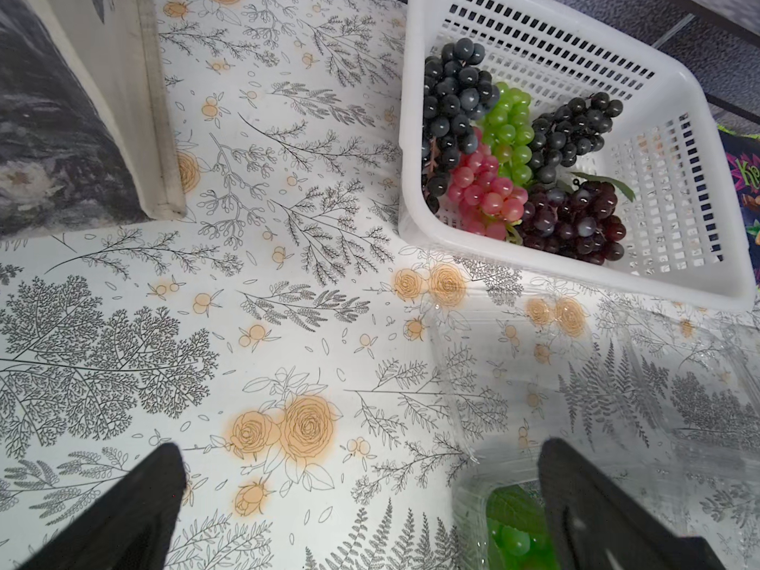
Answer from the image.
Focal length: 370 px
Along the gripper's pointing direction, the white basket @ <559, 55> lies ahead of the fingertips by 0.376 m.
To aim the arm at the white basket @ <559, 55>, jog it 0.218 m right and 0.084 m up.
